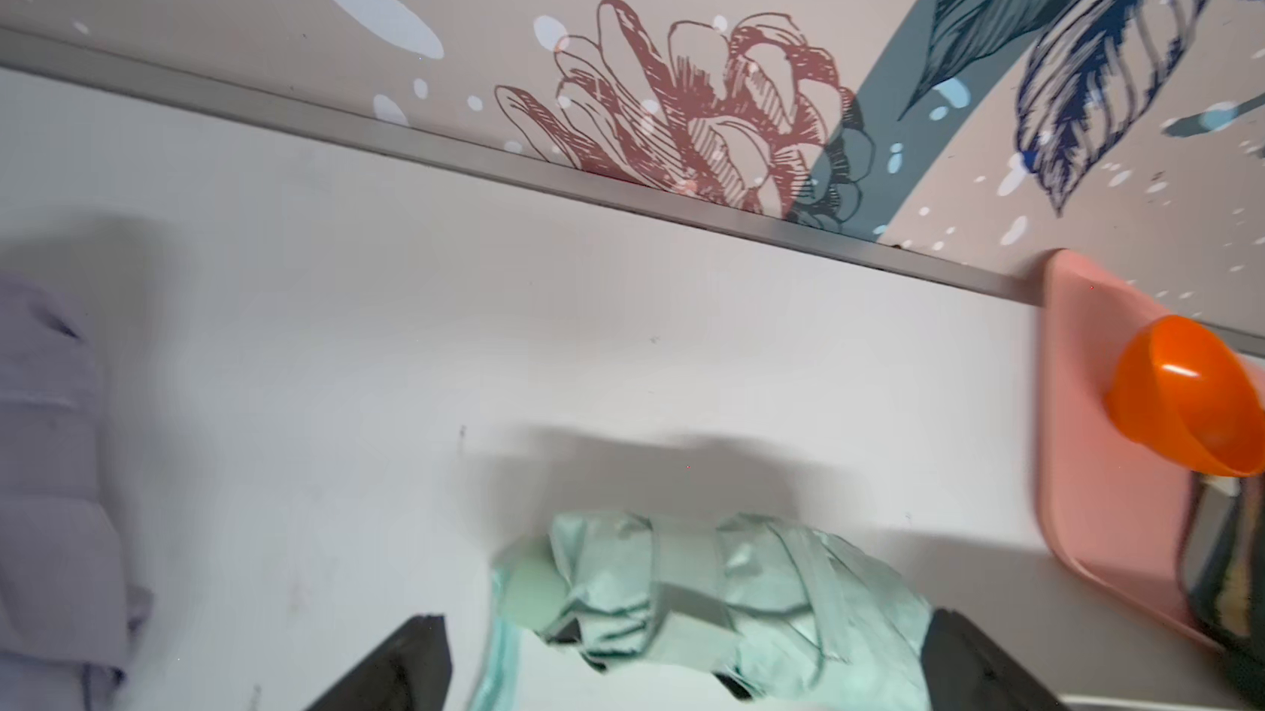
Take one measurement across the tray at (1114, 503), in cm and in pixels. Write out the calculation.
Physical size ~ 27.1 cm
Edge pixels: (1083, 256), (1130, 603)
Size in pixels = sqrt((1130 - 1083)**2 + (603 - 256)**2) = 350 px
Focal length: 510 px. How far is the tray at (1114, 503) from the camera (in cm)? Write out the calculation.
Depth = focal length * physical size / size in pixels = 510 * 27.1 / 350 = 39.5 cm
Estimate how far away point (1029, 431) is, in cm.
37.6
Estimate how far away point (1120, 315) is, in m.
0.455
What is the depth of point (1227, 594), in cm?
36.6
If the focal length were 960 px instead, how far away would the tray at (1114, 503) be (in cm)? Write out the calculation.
Depth = focal length * physical size / size in pixels = 960 * 27.1 / 350 = 74.3 cm
